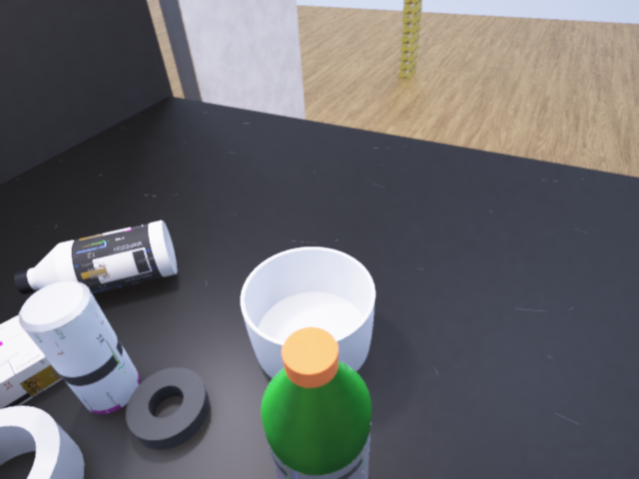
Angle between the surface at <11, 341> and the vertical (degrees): 90
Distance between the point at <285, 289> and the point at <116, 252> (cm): 20.2
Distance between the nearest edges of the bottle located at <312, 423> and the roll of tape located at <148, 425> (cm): 9.1
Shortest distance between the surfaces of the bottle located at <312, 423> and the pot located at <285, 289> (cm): 4.9
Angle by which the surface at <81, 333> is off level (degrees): 90
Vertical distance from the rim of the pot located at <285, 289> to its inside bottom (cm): 6.6
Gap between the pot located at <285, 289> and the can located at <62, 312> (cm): 11.5
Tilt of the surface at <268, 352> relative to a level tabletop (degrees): 89
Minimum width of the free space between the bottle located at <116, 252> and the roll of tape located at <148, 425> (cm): 13.6
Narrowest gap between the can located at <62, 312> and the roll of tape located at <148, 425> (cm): 0.7
